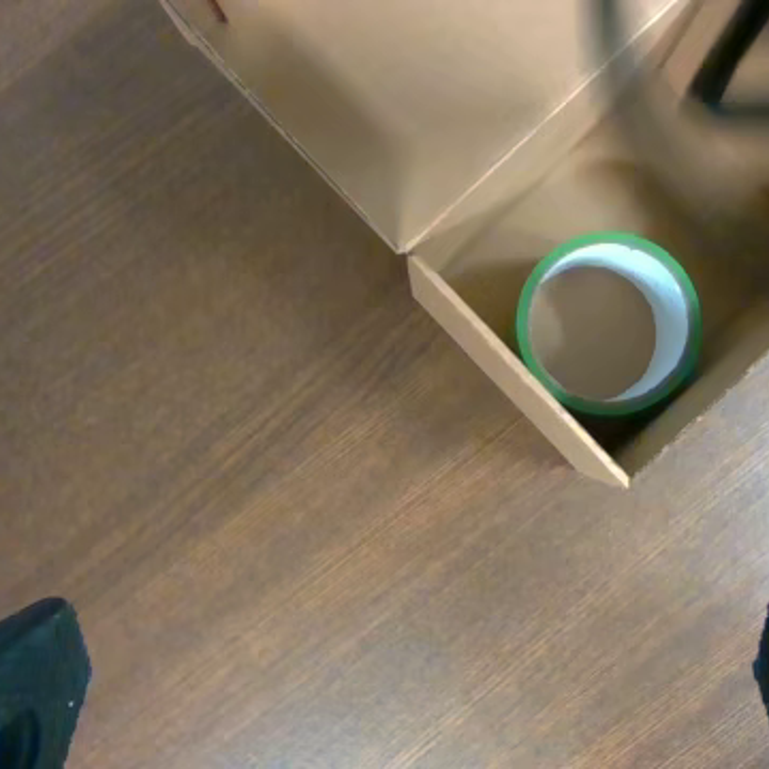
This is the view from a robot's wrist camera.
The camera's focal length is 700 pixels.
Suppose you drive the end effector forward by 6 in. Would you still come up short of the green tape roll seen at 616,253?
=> yes
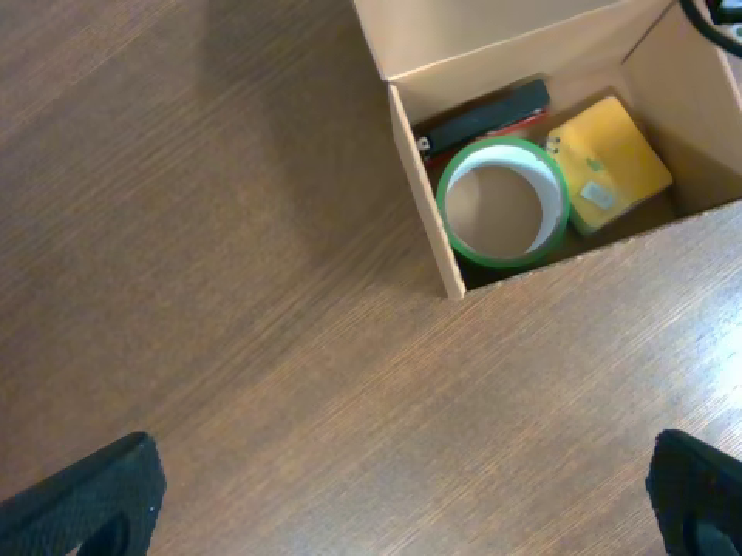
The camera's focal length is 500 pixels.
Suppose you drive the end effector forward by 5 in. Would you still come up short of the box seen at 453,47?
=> yes
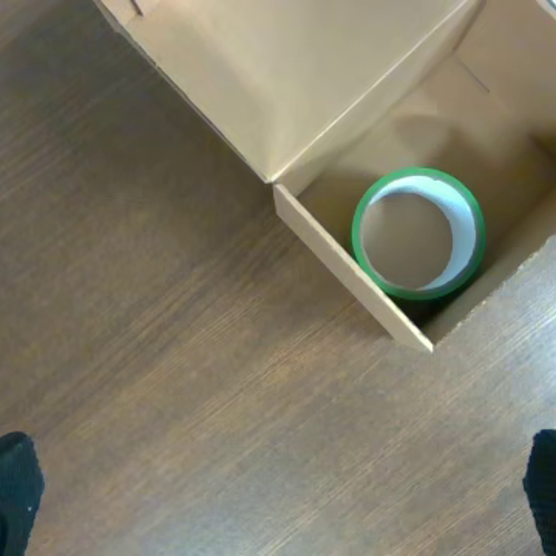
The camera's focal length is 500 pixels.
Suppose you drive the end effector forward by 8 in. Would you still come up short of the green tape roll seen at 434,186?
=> yes
